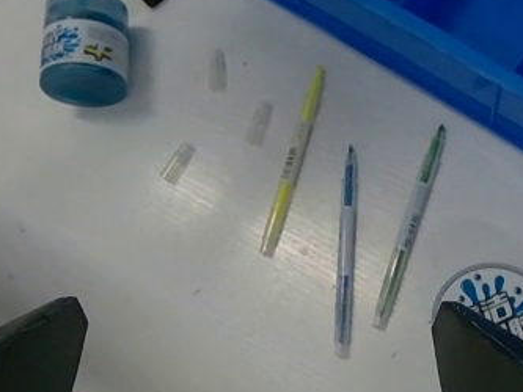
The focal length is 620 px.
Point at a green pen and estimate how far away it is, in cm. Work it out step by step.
Position in the image: (424, 185)
Endpoints: (377, 328), (443, 125)
Apparent size = √((443 - 377)² + (328 - 125)²) = 213 px
Physical size ≈ 14.4 cm
Depth = focal length × physical size / apparent size = 620 × 14.4 / 213 = 41.9 cm
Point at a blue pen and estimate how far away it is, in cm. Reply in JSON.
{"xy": [347, 223], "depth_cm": 42.1}
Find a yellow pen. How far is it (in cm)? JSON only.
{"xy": [294, 160], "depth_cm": 43.9}
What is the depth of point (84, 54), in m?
0.443
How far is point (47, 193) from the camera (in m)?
0.496
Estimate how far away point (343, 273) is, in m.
0.413
